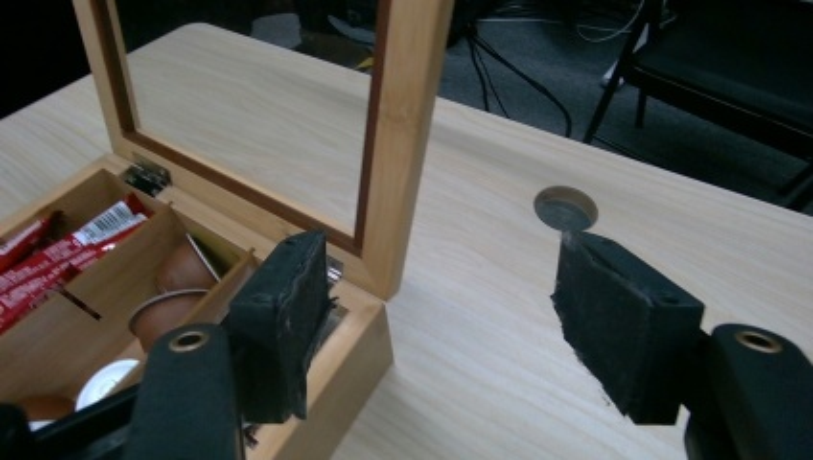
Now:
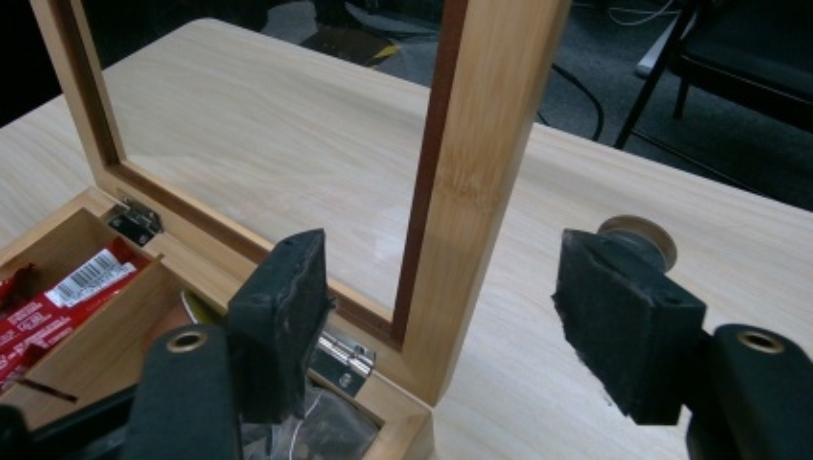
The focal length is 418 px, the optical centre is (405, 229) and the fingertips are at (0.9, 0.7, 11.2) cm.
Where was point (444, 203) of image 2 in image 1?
[384, 130]
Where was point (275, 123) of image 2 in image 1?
[262, 112]
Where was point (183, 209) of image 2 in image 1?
[190, 165]
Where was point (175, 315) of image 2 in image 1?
[182, 251]
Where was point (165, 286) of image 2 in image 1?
[173, 230]
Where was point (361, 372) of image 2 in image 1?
[332, 279]
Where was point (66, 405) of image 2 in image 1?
[91, 323]
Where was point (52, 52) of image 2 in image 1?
[85, 35]
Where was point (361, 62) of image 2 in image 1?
[341, 63]
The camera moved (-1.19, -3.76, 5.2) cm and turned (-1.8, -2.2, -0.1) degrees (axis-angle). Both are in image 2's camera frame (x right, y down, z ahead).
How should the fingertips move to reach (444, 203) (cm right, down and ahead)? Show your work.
Match in image 1: (384, 130)
Lens distortion: small
Corrected for the turn = (384, 130) rotated by (1.8, 2.2, 0.1) degrees = (400, 116)
Shift in y = 116 - 203 = -87 px
Pixels from centre = 116 - 229 = -113 px
Depth = (focal length * move down - pixels from centre * move ahead) / shift = (418 * (-3.76) - (-113) * 5.2) / (-87) = (-1571.68 - (-587.6)) / (-87) = -984.08 / (-87) = 11.3 cm
Right of the camera = (x - centre x) * depth / focal length = (444 - 405) * 11.3 / 418 = 1.1 cm
Down from the camera = (y - centre y) * depth / focal length = (203 - 229) * 11.3 / 418 = -0.7 cm
From the fingertips = (right, down, depth) - fingertips = (1.1, -0.7, 11.3) - (0.9, 0.7, 11.2) = (0.2, -1.4, 0.1) cm
Would the fingertips close on that exact spot? maybe
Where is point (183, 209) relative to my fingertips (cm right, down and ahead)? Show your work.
Match in image 1: (190, 165)
Lens distortion: small
Corrected for the turn = (190, 165) rotated by (1.8, 2.2, 0.1) degrees = (209, 152)
Shift in y = 152 - 209 = -57 px
Pixels from centre = 152 - 229 = -77 px
Depth = (focal length * move down - pixels from centre * move ahead) / shift = (418 * (-3.76) - (-77) * 5.2) / (-57) = (-1571.68 - (-400.4)) / (-57) = -1171.28 / (-57) = 20.5 cm
Right of the camera = (x - centre x) * depth / focal length = (183 - 405) * 20.5 / 418 = -10.9 cm
Down from the camera = (y - centre y) * depth / focal length = (209 - 229) * 20.5 / 418 = -1.0 cm
From the fingertips = (right, down, depth) - fingertips = (-10.9, -1.0, 20.5) - (0.9, 0.7, 11.2) = (-11.8, -1.7, 9.3) cm
Would the fingertips close on that exact spot? no
